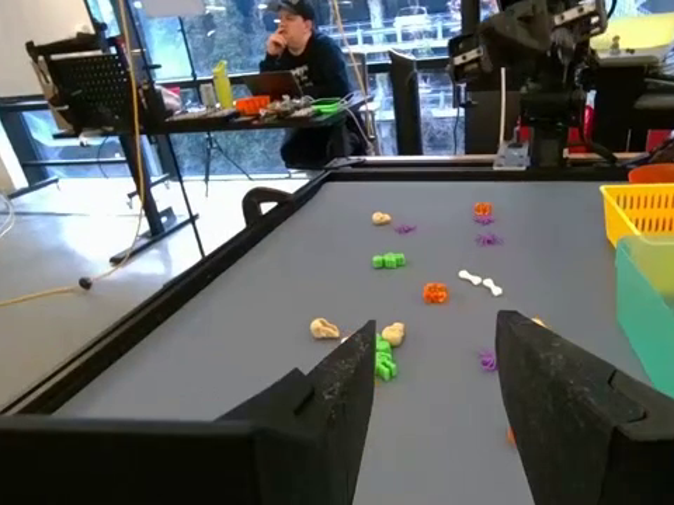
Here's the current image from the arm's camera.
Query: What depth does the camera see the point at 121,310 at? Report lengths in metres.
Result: I'd estimate 2.31 meters.
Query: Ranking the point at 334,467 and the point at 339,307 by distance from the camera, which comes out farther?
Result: Looks like the point at 339,307.
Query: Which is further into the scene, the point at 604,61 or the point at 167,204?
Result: The point at 167,204 lies farther out.
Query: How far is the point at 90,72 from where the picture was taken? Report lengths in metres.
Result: Approximately 2.18 meters.
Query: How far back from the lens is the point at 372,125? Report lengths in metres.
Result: Maybe 2.75 meters.
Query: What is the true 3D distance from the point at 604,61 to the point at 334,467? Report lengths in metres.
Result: approx 1.06 meters
